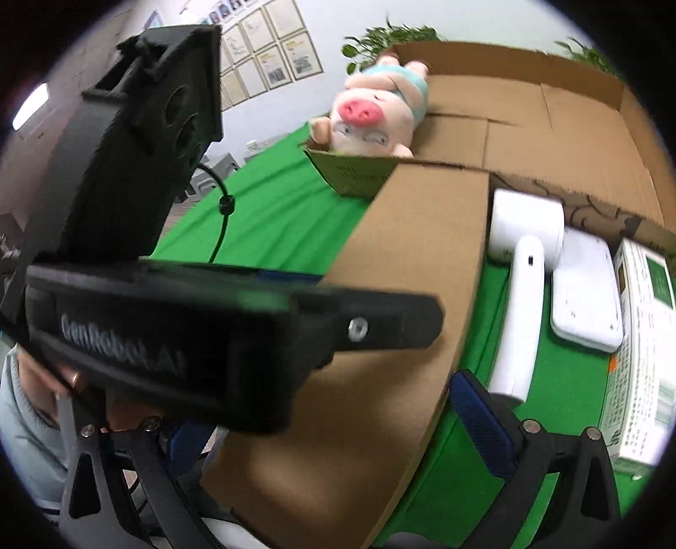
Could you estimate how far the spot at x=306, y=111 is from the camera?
50.2 in
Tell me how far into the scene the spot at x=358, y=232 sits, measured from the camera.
6.0 in
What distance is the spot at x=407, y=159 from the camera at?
7.3 in
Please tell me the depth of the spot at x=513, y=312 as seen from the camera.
4.9 in
